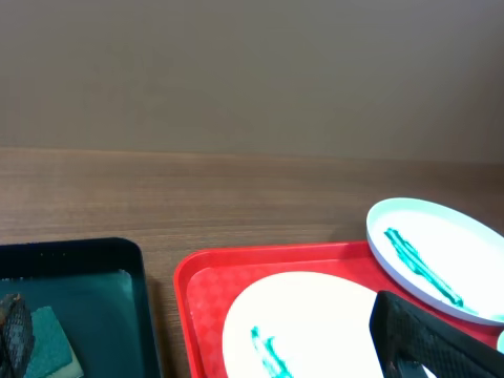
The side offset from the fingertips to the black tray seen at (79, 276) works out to 11.8 cm to the left.
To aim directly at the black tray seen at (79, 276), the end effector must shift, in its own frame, down.
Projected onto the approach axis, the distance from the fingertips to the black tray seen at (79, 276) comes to 18.7 cm.
